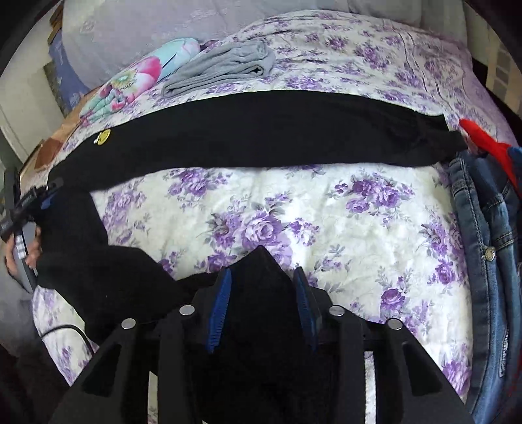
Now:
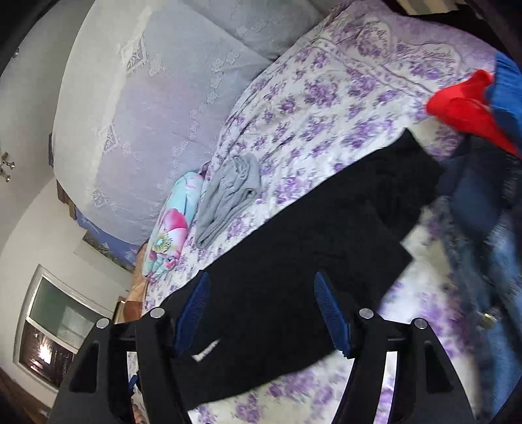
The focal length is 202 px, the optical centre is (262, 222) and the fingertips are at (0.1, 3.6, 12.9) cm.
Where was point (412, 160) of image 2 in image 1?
[440, 131]
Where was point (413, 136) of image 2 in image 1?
[445, 121]
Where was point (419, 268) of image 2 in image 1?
[427, 192]
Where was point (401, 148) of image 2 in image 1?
[433, 122]
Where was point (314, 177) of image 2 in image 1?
[338, 90]
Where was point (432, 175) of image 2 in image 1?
[456, 144]
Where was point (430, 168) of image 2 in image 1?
[456, 140]
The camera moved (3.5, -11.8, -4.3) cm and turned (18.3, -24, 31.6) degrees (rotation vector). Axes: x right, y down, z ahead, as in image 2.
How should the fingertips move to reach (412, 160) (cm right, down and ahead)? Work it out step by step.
In image 1: (440, 131)
Lens distortion: too large to triangulate
Estimated depth ≈ 15.6 cm
Right of the camera ≈ 15.3 cm
Down from the camera ≈ -6.3 cm
Offset = (right, down, depth) − fingertips = (15.3, -6.3, 15.6) − (0.1, 3.6, 12.9) = (15.2, -9.9, 2.7) cm
Would closing now pinch that exact spot? no
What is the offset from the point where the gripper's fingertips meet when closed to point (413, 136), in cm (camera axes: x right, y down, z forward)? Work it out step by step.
In image 1: (445, 121)
Lens distortion: too large to triangulate
Estimated depth ≈ 15.9 cm
Right of the camera ≈ 16.5 cm
Down from the camera ≈ -9.4 cm
Offset = (right, down, depth) − fingertips = (16.5, -9.4, 15.9) − (0.1, 3.6, 12.9) = (16.4, -13.0, 3.0) cm
Would closing now pinch that exact spot? no
